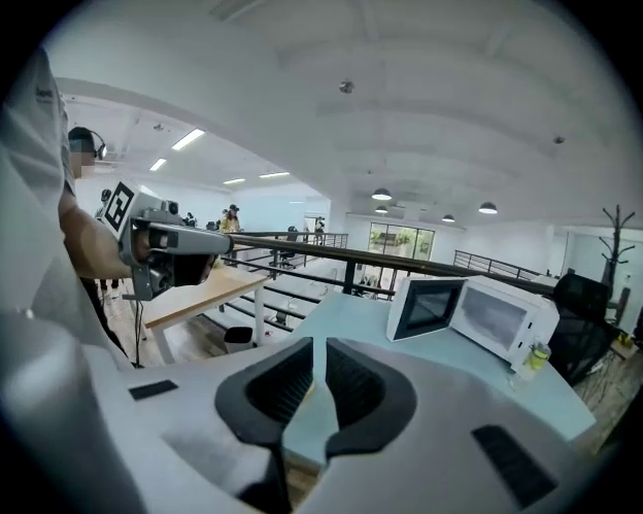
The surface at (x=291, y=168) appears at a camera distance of 2.69 m.
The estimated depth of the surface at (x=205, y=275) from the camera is 0.21 m.
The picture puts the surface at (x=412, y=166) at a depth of 3.96 m.
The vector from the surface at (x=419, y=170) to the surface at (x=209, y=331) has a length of 6.18 m.
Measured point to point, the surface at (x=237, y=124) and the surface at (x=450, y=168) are 5.34 m apart.
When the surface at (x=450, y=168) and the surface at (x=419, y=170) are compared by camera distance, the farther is the surface at (x=419, y=170).
